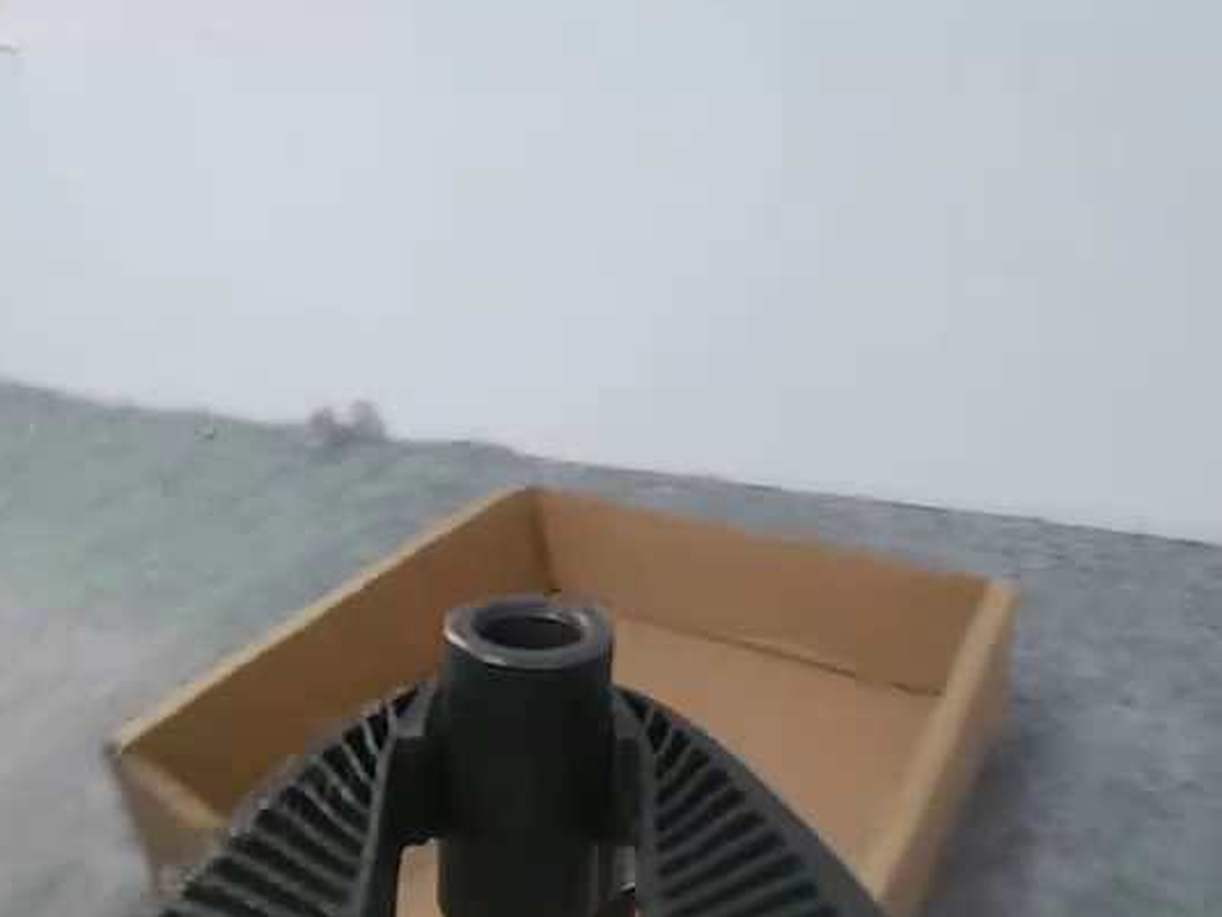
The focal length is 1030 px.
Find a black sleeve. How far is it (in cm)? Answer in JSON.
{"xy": [521, 762], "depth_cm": 11.1}
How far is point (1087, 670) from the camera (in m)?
0.276
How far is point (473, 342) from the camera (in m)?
0.429
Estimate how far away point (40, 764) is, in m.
0.275
